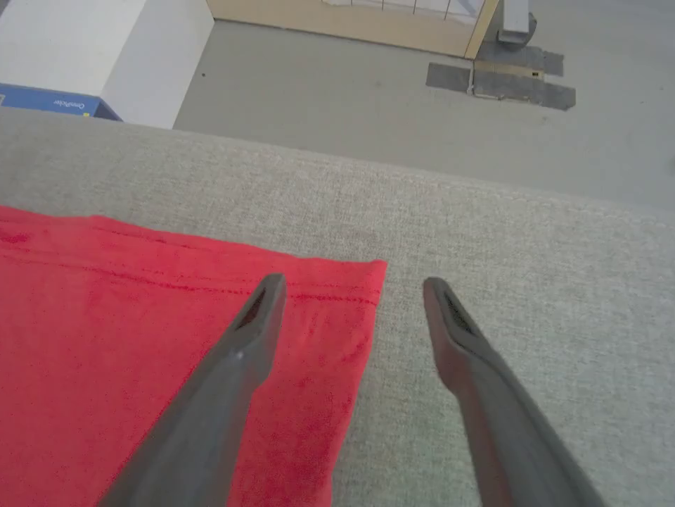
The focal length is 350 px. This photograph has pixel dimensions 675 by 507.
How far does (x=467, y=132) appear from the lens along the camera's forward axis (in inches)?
22.21

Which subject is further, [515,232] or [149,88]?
[149,88]

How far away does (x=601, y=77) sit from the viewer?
1.926ft

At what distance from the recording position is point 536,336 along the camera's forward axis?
138mm

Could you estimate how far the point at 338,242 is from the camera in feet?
0.507

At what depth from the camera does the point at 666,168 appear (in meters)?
0.544

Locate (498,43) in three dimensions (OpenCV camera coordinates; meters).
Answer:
(0.275, -0.359, 0.581)

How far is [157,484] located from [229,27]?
0.765 metres

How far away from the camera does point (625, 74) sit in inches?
23.15

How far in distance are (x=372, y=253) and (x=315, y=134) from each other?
1.520 feet

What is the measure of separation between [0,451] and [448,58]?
71.3 cm

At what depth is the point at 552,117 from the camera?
570 mm

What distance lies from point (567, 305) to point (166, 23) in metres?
0.629

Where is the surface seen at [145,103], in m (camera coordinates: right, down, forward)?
(-0.286, -0.223, 0.513)

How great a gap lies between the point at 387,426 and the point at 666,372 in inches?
4.52

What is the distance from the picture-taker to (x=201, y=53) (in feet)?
2.041

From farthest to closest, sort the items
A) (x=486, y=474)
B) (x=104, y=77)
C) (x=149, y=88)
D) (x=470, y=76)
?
(x=470, y=76), (x=149, y=88), (x=104, y=77), (x=486, y=474)

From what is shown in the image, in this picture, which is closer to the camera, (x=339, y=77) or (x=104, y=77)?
(x=104, y=77)

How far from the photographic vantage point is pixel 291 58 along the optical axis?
0.617 m

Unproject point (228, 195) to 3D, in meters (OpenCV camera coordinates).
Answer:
(-0.051, -0.027, 0.163)

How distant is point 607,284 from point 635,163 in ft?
1.855

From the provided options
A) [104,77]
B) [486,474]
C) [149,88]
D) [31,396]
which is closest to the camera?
[486,474]

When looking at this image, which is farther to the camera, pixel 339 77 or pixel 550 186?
pixel 339 77
